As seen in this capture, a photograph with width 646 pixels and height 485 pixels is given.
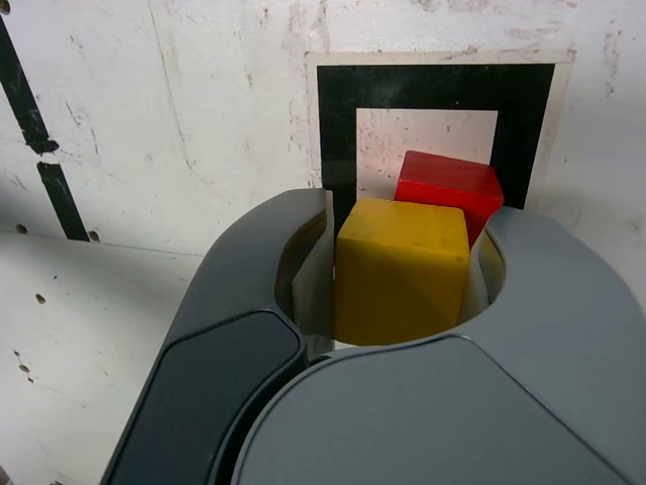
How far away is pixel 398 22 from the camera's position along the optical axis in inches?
6.26

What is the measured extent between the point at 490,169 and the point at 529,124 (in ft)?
0.076

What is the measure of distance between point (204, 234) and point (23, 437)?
0.412 meters

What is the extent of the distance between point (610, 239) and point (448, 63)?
10.9 centimetres

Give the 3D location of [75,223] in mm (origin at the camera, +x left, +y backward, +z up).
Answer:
(166, -265, 13)

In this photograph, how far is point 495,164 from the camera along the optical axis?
0.176 meters

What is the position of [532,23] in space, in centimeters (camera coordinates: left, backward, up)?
(-8.0, -14.7, 8.3)

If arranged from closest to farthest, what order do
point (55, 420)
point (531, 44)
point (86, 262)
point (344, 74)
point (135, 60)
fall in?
point (531, 44)
point (344, 74)
point (135, 60)
point (86, 262)
point (55, 420)

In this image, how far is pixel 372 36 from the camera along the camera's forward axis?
0.164 m

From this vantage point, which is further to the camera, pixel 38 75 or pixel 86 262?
pixel 86 262

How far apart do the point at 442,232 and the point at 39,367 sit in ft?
1.341

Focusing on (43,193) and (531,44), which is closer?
(531,44)

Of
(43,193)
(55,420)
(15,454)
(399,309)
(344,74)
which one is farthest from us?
(15,454)

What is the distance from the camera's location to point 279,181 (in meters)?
0.209

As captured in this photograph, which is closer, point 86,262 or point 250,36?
point 250,36

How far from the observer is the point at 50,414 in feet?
1.338

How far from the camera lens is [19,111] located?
23.2cm

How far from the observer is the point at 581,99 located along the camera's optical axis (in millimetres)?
155

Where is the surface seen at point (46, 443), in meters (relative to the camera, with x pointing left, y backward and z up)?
(0.309, -0.442, -0.226)

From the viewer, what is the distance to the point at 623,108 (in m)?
0.153

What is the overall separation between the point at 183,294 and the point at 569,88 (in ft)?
0.803

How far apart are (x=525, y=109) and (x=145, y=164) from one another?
0.644ft

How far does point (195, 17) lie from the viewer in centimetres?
17.9
